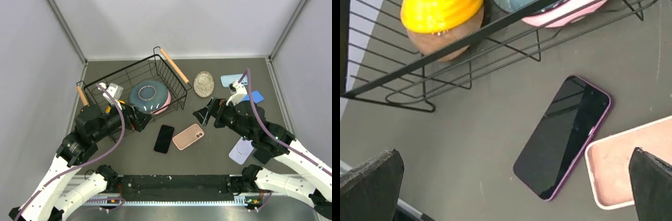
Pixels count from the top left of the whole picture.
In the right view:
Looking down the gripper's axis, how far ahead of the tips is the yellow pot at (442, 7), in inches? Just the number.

14.0

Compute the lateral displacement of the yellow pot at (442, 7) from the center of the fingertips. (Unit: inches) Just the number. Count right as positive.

-4.2

